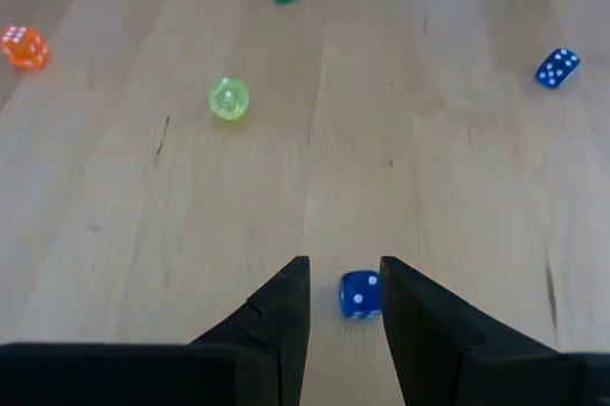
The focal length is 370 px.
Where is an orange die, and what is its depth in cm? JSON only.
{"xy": [22, 44], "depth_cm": 17.2}
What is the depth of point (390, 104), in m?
0.187
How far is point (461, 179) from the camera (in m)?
0.167
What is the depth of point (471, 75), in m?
0.201
